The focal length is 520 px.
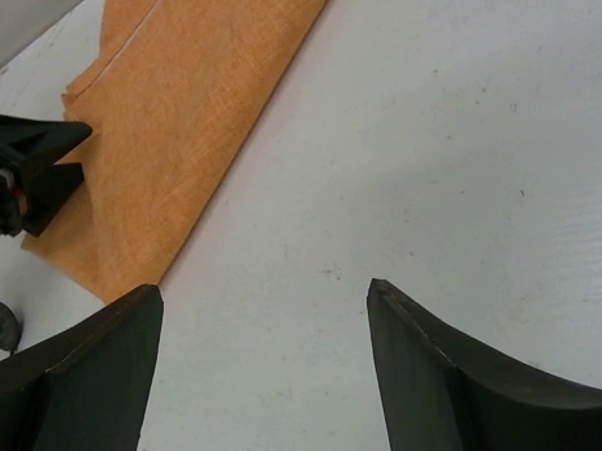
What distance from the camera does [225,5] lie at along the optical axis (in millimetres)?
395

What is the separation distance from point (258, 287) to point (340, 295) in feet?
0.202

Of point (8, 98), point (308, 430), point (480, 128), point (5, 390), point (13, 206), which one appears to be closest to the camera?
point (5, 390)

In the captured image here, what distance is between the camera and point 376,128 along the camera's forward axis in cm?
29.5

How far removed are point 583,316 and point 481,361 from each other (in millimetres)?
152

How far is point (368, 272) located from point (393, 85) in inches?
4.24

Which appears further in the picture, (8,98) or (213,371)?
(8,98)

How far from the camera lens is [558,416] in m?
0.048

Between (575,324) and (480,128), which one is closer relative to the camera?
(575,324)

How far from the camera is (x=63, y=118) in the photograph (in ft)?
1.835

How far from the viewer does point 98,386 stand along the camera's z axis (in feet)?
0.316

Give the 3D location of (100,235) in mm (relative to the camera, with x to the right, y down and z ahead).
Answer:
(-170, 9, 428)

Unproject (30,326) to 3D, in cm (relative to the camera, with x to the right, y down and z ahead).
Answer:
(-26.8, 10.0, 49.5)

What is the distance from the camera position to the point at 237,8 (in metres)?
0.377

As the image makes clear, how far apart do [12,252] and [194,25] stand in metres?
0.340

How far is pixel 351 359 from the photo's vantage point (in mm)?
271

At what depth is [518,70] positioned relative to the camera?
9.91 inches

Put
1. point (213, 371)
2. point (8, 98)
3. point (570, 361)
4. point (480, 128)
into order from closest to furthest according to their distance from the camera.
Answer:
1. point (570, 361)
2. point (480, 128)
3. point (213, 371)
4. point (8, 98)

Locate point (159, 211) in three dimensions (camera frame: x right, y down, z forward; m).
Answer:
(-0.108, -0.011, 0.389)

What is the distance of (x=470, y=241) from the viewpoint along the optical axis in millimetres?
247

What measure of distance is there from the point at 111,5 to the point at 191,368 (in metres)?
0.363

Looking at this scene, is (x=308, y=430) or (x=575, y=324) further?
(x=308, y=430)

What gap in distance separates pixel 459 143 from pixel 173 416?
0.252m
